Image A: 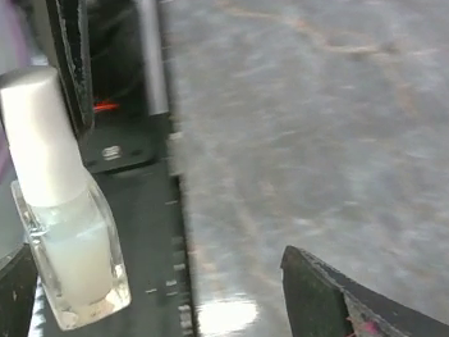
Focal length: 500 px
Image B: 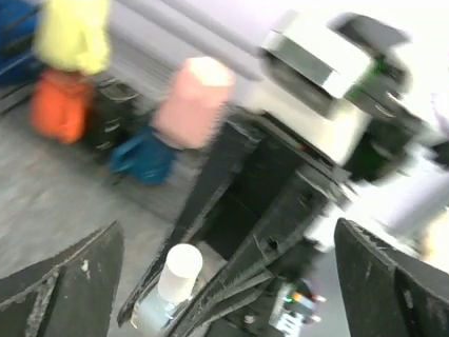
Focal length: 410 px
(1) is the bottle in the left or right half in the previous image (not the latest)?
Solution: left
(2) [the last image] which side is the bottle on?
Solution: left
